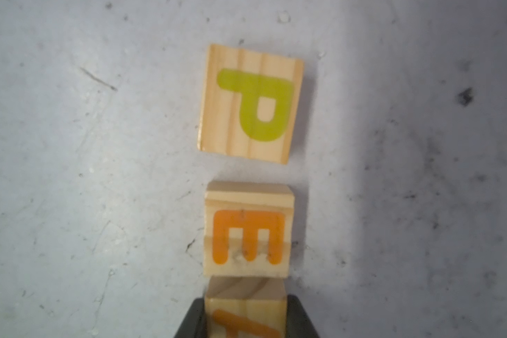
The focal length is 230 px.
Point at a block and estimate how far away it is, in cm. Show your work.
Location: (252, 81)
Edge pixels: (202, 96), (296, 112)
Span in the image = sqrt((296 - 202)**2 + (112 - 96)**2) = 95 px
Physical span ~ 2.9 cm
Depth = focal length * physical span / span in the image = 230 * 2.9 / 95 = 7.0 cm
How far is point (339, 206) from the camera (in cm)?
9.3
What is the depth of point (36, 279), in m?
0.095
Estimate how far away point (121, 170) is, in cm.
8.8
